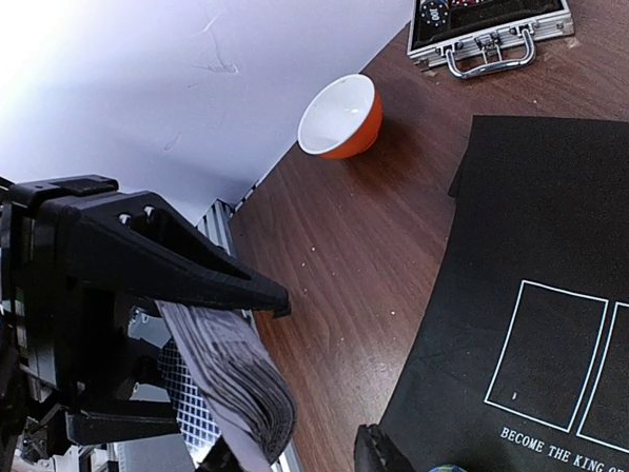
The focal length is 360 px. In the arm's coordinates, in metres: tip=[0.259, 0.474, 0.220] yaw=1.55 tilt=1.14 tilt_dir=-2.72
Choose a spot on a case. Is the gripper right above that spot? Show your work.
Case: at (452, 31)
Where the gripper would land: (302, 442)
Gap right in the picture ≈ 0.104 m
Gap up in the picture ≈ 0.381 m
Picture right, in the arm's axes = (cos(yaw), sin(yaw)) = (cos(1.55), sin(1.55)) = (0.021, 1.000)
Picture up, in the arm's axes = (-sin(yaw), cos(yaw)) = (-1.000, 0.021)
Move = gap right · picture right + gap up · picture up = 0.104 · (0.021, 1.000) + 0.381 · (-1.000, 0.021) = (-0.379, 0.112) m
New position = tip + move = (0.259, 0.474) + (-0.379, 0.112) = (-0.120, 0.586) m
Distance to move = √((-0.379)² + 0.112²) = 0.395 m
Lined up (within 0.02 m)? 0.395 ≥ 0.02, so no
